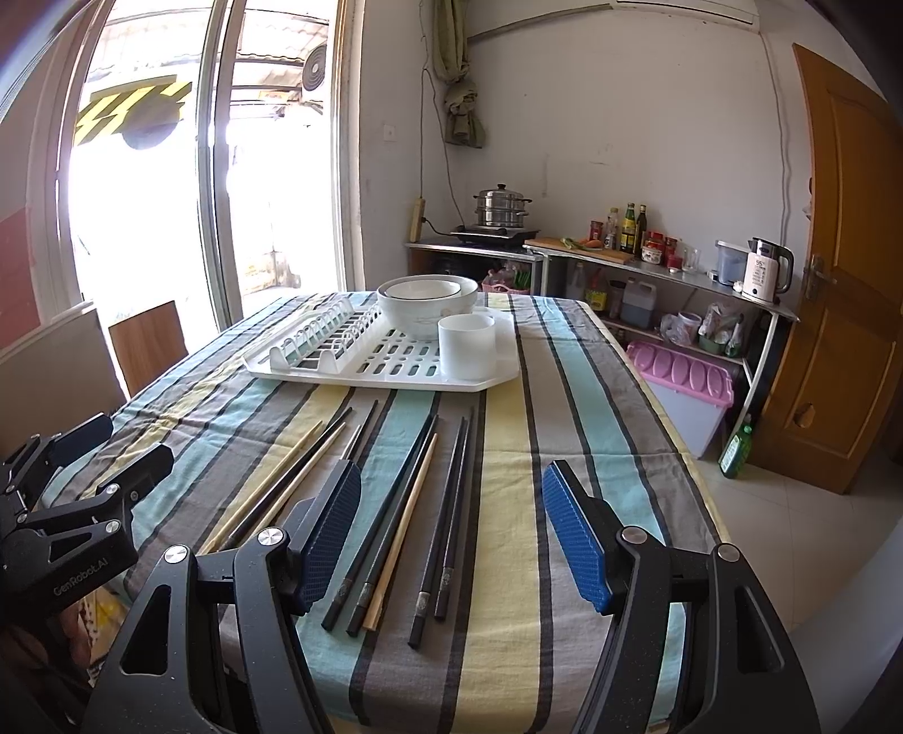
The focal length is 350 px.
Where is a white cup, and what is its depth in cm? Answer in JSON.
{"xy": [465, 335], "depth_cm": 38.2}
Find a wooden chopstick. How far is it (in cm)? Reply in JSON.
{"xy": [374, 612], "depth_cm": 17.4}
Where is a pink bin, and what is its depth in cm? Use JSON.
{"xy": [694, 390], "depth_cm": 111.2}
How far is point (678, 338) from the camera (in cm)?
134.1
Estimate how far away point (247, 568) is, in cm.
6.1
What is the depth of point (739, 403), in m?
1.07
